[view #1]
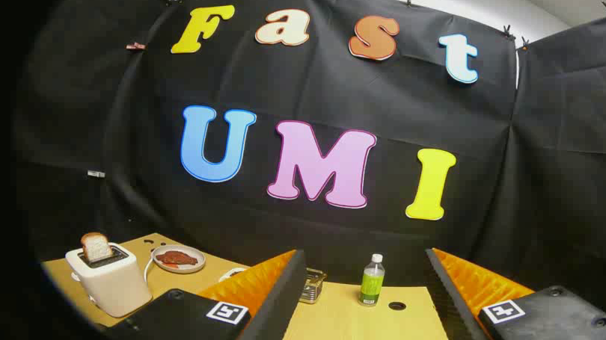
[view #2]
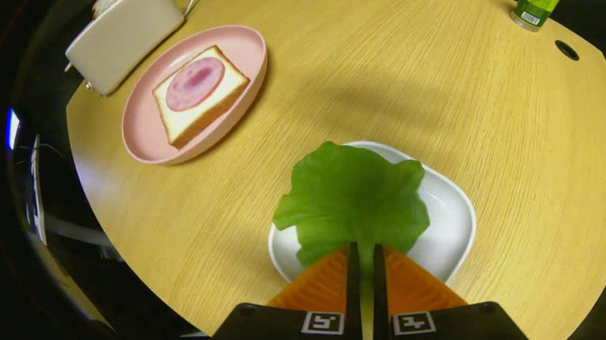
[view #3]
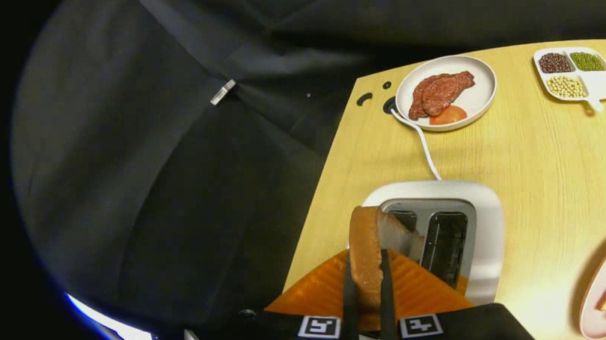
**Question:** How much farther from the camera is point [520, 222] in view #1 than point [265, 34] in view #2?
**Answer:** 37.0 cm.

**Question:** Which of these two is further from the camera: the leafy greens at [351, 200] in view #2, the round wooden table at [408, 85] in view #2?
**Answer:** The round wooden table.

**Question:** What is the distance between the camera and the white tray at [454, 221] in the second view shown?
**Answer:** Roughly 16.2 cm.

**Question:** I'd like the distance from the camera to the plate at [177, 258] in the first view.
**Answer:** Roughly 77.6 cm.

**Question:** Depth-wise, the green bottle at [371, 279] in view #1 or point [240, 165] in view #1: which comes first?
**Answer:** The green bottle at [371, 279] in view #1.

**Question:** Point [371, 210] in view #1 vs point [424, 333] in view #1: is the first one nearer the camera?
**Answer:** Nope.

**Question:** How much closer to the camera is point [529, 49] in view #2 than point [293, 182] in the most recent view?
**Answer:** 74.3 cm.

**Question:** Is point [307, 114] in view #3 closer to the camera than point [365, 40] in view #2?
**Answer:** Nope.

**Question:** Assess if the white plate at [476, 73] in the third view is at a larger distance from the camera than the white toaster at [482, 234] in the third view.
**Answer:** Yep.

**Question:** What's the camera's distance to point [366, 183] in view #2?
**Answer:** Roughly 16.8 cm.

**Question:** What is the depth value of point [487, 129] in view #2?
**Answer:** Roughly 18.2 cm.

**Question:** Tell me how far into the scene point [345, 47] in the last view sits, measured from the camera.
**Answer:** Roughly 59.0 cm.

